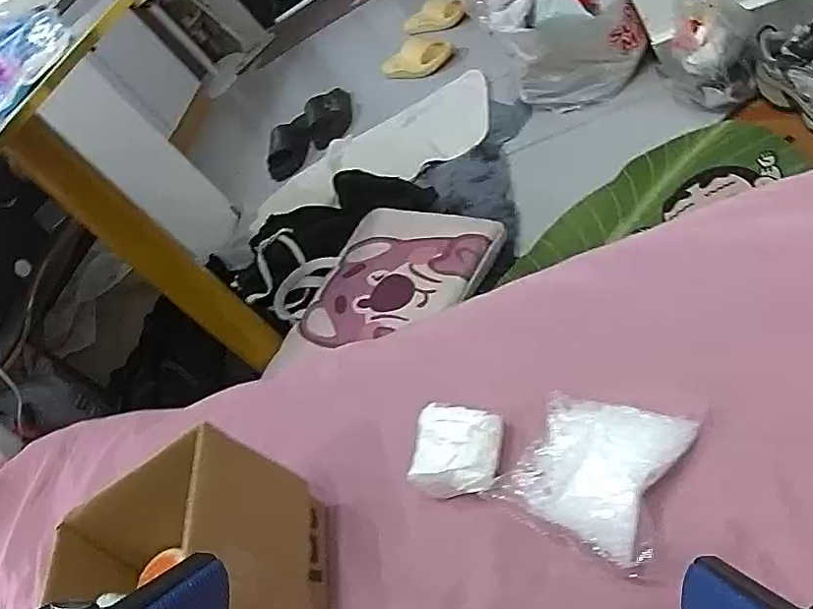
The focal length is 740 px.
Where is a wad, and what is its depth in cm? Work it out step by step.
Location: (457, 450)
Edge pixels: (448, 499), (465, 407)
Span in pixels = sqrt((465 - 448)**2 + (499 - 407)**2) = 94 px
Real span ~ 4.7 cm
Distance = focal length * real span / span in pixels = 740 * 4.7 / 94 = 37.0 cm
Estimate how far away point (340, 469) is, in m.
0.424
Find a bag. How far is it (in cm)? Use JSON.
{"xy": [604, 474], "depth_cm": 29.6}
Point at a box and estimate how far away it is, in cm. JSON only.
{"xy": [245, 523], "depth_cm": 34.0}
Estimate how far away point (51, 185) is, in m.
0.890
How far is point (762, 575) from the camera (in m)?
0.259
